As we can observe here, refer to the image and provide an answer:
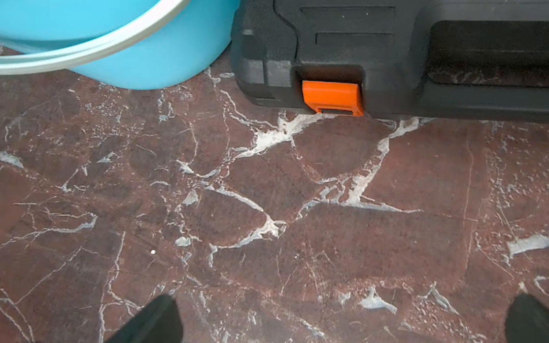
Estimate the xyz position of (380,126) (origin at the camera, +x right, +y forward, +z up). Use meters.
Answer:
(0.084, 0.258, 0.033)

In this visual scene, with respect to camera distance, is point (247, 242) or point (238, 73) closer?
point (238, 73)

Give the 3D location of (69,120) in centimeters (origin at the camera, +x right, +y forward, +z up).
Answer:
(-18.7, 36.4, 4.9)

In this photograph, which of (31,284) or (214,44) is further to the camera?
(31,284)

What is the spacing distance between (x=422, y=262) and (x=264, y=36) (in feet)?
0.592

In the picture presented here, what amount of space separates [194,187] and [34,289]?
0.155 metres

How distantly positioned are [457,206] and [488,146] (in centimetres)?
4.8

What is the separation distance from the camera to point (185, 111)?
32.2 cm

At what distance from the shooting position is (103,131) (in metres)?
0.348

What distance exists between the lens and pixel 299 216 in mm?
273

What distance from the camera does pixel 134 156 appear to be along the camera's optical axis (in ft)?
1.092

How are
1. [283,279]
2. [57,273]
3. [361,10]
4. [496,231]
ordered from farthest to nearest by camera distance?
[57,273] > [283,279] > [496,231] > [361,10]

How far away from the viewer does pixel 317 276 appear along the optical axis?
262 millimetres

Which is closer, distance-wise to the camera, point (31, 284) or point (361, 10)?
point (361, 10)

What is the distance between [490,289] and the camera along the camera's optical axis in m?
0.220

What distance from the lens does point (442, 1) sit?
17.7 centimetres

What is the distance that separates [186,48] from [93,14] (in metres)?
0.070

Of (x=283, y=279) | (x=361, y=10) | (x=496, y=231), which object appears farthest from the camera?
(x=283, y=279)

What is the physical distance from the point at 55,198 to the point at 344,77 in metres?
0.287

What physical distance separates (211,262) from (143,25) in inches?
6.72

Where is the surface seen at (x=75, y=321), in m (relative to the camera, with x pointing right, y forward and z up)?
(-0.151, 0.328, -0.107)

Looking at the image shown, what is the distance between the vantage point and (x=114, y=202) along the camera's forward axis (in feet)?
1.091

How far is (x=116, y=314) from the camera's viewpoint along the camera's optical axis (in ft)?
1.037
